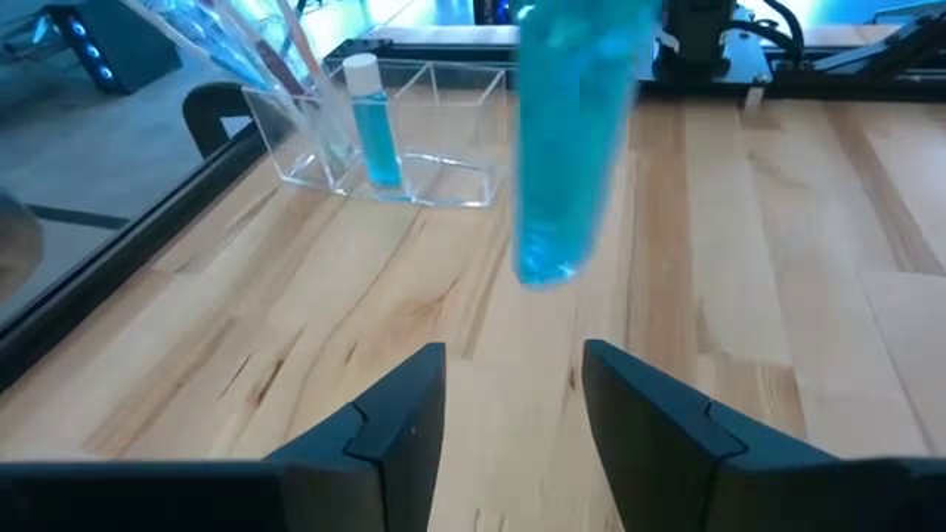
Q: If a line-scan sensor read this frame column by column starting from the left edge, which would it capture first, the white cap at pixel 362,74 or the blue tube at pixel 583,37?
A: The white cap
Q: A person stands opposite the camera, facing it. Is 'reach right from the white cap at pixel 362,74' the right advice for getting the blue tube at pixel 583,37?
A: No
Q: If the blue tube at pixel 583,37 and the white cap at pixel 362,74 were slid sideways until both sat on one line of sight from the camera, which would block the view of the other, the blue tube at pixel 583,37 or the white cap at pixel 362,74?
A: The blue tube
